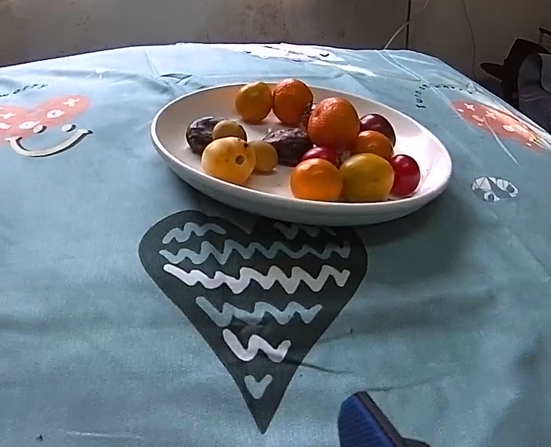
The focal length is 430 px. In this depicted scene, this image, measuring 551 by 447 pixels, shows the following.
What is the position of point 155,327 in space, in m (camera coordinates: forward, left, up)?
(0.211, 0.061, -0.053)

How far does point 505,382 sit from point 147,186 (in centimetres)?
27.9

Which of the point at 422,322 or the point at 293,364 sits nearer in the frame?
the point at 293,364

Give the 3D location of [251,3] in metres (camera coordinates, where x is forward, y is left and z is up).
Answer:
(1.087, 0.032, 0.611)

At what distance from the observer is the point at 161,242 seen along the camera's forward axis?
0.266m

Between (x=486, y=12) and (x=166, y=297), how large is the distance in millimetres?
1503

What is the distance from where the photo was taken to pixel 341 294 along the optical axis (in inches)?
9.69

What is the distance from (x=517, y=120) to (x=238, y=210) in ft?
1.569

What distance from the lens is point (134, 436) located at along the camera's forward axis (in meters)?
0.161

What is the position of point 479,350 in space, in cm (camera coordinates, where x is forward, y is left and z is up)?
(22.5, -12.4, -6.8)

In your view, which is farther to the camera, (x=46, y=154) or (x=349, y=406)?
(x=46, y=154)

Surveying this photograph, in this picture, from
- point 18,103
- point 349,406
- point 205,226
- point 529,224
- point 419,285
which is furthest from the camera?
point 18,103

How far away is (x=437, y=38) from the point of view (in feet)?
4.074

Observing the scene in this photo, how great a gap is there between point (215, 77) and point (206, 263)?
328mm

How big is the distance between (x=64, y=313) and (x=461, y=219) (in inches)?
11.63

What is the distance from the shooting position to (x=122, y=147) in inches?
14.04

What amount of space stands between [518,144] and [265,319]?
16.47 inches

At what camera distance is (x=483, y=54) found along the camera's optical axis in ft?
4.266

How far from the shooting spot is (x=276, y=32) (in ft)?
3.773

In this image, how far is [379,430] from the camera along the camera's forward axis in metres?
0.094

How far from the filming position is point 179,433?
0.548 feet

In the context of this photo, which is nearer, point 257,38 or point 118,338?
point 118,338

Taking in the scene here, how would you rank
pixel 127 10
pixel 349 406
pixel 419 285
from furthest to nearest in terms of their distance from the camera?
pixel 127 10 > pixel 419 285 > pixel 349 406
